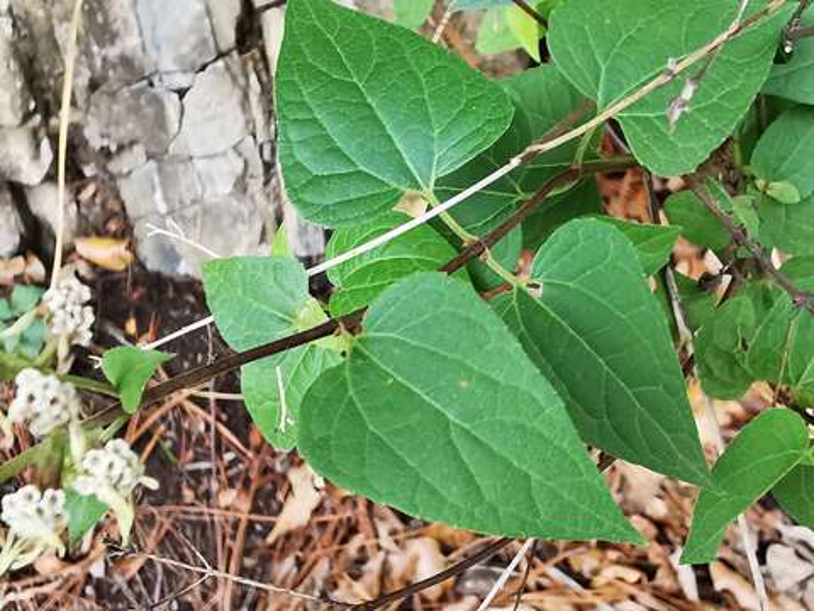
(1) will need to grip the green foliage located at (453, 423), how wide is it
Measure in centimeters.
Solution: Looks like 5.7cm.
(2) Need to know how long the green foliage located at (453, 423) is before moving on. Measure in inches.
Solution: Approximately 3.8in.
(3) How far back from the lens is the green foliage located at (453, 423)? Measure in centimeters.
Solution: Estimated at 43.0cm.
